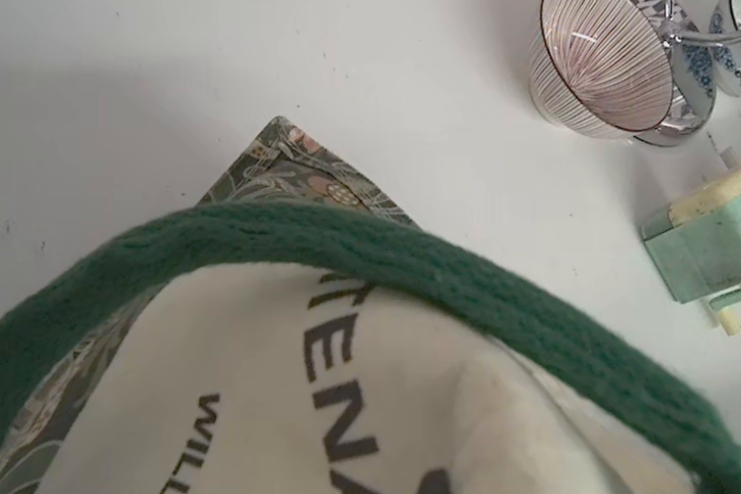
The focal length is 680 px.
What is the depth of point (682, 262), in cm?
50.3
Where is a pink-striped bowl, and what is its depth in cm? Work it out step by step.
Location: (601, 65)
Endpoints: (540, 48), (670, 68)
Size in pixels = √((670 − 540)² + (68 − 48)²) = 132 px
Physical size ≈ 10.5 cm
Distance from the camera = focal length × physical size ÷ size in pixels = 680 × 10.5 ÷ 132 = 54.1 cm
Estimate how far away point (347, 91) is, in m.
0.460
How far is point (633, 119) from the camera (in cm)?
52.4
